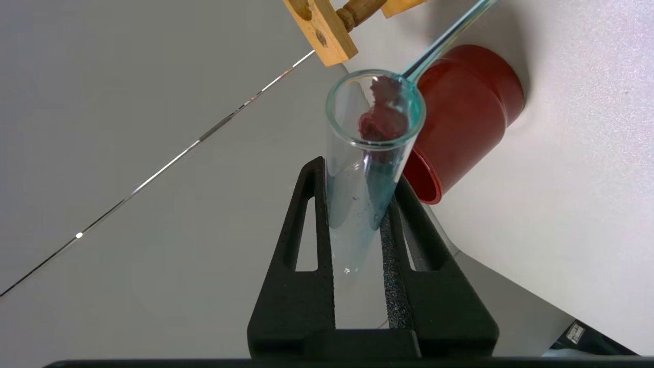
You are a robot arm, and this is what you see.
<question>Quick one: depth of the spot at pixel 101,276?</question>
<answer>Its depth is about 39.1 cm.</answer>
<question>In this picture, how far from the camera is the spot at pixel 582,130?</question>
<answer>20.5 cm or so.</answer>
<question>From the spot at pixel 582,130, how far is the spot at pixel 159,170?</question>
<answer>Close to 39.7 cm.</answer>
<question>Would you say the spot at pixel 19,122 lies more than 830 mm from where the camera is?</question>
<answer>nope</answer>
